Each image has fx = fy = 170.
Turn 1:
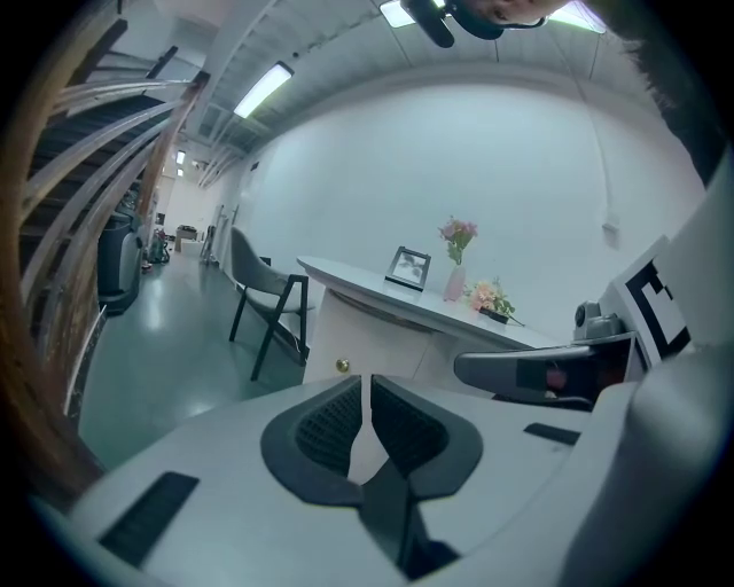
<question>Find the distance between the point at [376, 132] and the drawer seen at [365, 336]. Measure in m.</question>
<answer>1.452 metres</answer>
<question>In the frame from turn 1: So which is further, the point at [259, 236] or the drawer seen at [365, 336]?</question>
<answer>the point at [259, 236]</answer>
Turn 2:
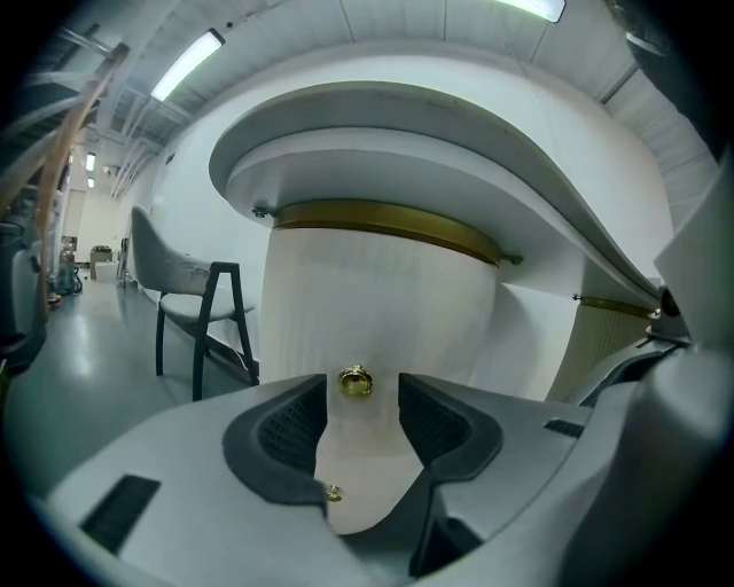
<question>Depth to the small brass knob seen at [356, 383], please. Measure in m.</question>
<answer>0.128 metres</answer>
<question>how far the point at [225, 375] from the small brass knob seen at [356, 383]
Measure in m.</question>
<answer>1.174 metres</answer>
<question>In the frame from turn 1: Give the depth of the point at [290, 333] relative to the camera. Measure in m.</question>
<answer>1.396 metres</answer>
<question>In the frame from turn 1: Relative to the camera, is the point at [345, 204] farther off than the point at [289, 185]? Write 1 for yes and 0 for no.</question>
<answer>0</answer>
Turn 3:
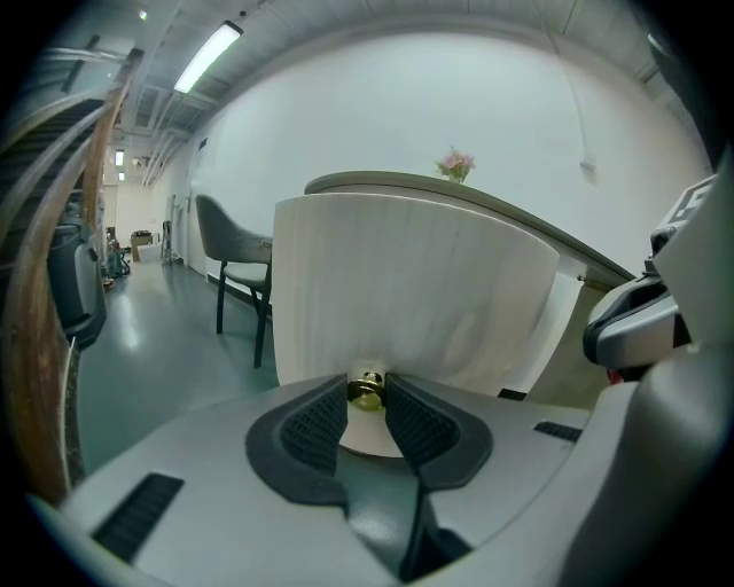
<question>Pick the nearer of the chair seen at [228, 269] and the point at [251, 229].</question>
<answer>the chair seen at [228, 269]</answer>
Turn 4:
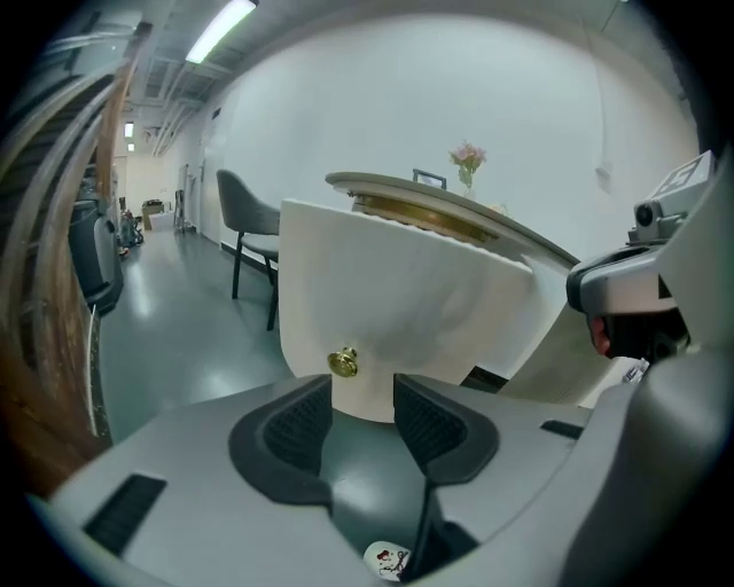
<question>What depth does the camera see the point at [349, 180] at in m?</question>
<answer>0.296 metres</answer>
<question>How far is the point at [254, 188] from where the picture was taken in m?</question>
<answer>1.317 metres</answer>
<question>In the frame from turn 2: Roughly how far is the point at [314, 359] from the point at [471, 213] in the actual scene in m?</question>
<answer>0.183 metres</answer>
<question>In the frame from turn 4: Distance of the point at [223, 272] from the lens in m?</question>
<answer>1.418 metres</answer>
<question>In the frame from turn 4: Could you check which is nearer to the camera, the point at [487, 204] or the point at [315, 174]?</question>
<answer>the point at [487, 204]</answer>
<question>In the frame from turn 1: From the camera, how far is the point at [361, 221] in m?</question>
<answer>1.054 metres</answer>
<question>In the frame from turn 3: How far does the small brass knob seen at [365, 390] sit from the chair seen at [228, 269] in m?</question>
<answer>1.074 metres</answer>
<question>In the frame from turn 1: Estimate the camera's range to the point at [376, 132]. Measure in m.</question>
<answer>1.034 metres</answer>
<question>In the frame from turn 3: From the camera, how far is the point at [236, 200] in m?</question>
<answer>1.289 metres</answer>
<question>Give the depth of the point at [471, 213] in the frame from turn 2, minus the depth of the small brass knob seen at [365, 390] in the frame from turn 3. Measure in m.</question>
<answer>0.022 metres</answer>
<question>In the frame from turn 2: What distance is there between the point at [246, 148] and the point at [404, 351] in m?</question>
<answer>0.203 metres</answer>
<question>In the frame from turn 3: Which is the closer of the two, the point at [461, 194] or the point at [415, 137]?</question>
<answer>the point at [461, 194]</answer>
